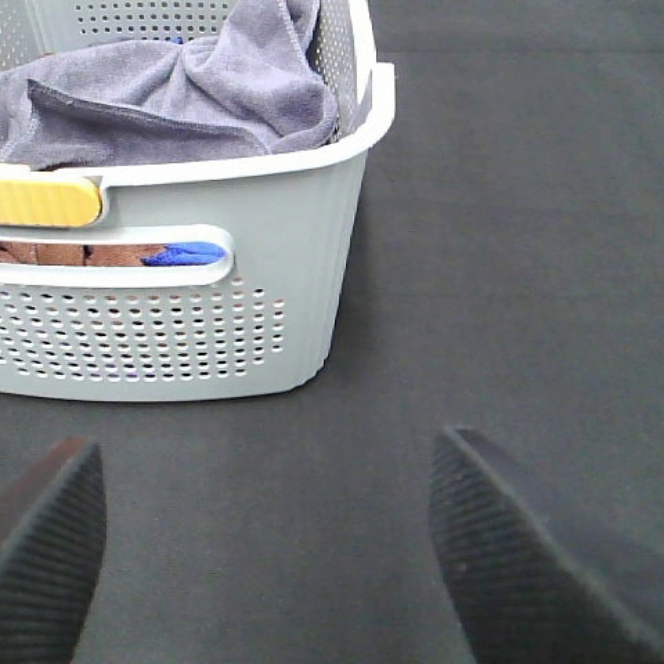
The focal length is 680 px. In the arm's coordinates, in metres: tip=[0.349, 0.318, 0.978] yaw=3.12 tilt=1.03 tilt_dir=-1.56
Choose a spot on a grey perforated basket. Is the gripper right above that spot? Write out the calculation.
Grey perforated basket: pixel (155, 318)
Going straight down, the gripper lands: below the image
Offset right in the image ≈ -0.056 m
Offset up in the image ≈ 0.153 m
Image right, in the arm's axes = (cos(yaw), sin(yaw)) = (cos(3.12), sin(3.12)) = (-1.000, 0.022)
Image up, in the arm's axes = (-sin(yaw), cos(yaw)) = (-0.022, -1.000)
Move = offset right · image right + offset up · image up = -0.056 · (-1.000, 0.022) + 0.153 · (-0.022, -1.000) = (0.053, -0.154) m
Goal = tip + move = (0.349, 0.318) + (0.053, -0.154) = (0.402, 0.164) m
Distance to move = √(0.053² + (-0.154)²) = 0.163 m
Lined up (within 0.02 m)? 0.163 ≥ 0.02, so no
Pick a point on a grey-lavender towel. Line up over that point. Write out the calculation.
Grey-lavender towel: pixel (169, 90)
Going straight down, the gripper lands: below the image
Offset right in the image ≈ -0.073 m
Offset up in the image ≈ 0.382 m
Image right, in the arm's axes = (cos(yaw), sin(yaw)) = (cos(3.12), sin(3.12)) = (-1.000, 0.022)
Image up, in the arm's axes = (-sin(yaw), cos(yaw)) = (-0.022, -1.000)
Move = offset right · image right + offset up · image up = -0.073 · (-1.000, 0.022) + 0.382 · (-0.022, -1.000) = (0.065, -0.384) m
Goal = tip + move = (0.349, 0.318) + (0.065, -0.384) = (0.414, -0.066) m
Distance to move = √(0.065² + (-0.384)²) = 0.389 m
Lined up before the move (within 0.02 m)? 0.389 ≥ 0.02, so no
